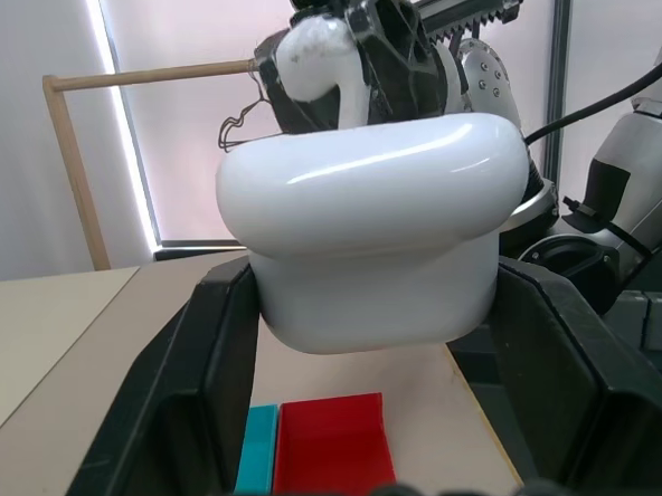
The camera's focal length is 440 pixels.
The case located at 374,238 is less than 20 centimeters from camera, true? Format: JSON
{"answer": true}

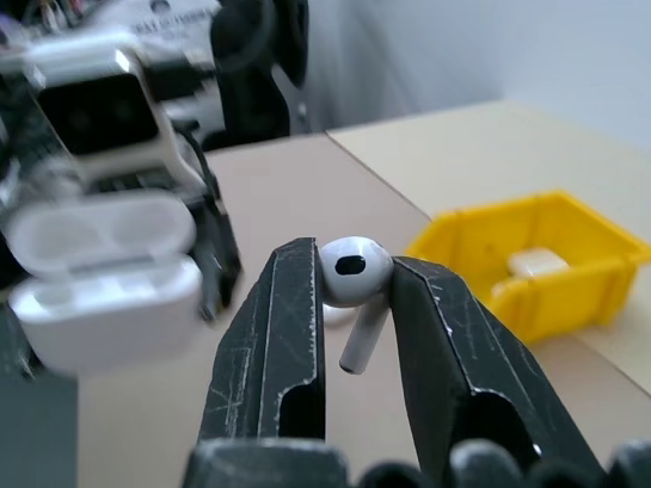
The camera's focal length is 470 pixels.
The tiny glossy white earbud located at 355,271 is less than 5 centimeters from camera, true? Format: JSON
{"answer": false}

